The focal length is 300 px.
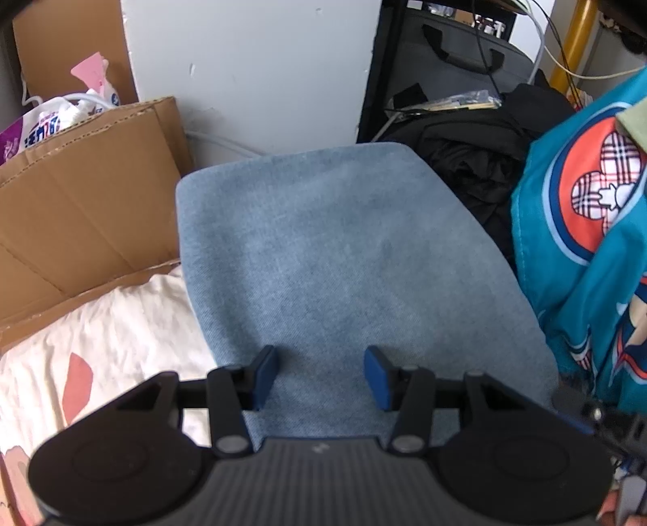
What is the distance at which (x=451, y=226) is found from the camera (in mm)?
226

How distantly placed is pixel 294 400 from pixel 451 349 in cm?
9.6

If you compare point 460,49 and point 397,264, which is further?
point 460,49

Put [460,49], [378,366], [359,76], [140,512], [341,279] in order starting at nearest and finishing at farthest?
[140,512] < [378,366] < [341,279] < [359,76] < [460,49]

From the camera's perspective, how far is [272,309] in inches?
5.77

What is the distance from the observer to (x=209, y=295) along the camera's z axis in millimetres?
140

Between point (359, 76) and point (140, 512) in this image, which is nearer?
point (140, 512)

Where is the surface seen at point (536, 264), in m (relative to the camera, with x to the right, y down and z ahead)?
(0.214, -0.020, 0.239)

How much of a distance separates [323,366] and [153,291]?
0.236m

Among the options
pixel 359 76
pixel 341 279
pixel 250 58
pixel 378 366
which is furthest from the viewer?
pixel 359 76

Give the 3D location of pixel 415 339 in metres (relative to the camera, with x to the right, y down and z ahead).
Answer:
(0.052, 0.030, 0.157)

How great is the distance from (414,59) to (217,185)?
445 millimetres

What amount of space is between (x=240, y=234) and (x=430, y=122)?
25.5 cm

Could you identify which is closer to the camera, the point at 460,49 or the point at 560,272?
the point at 560,272

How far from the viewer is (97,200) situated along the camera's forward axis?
8.07 inches

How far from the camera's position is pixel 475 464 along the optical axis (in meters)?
0.049

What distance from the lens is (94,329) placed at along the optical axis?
10.58 inches

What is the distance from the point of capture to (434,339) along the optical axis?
0.160 meters

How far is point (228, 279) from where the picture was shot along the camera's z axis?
14.8 cm

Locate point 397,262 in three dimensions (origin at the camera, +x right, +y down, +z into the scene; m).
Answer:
(0.049, -0.014, 0.184)

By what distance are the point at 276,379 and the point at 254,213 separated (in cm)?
9.7

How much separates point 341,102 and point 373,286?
22.1cm

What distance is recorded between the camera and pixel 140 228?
26.4 cm
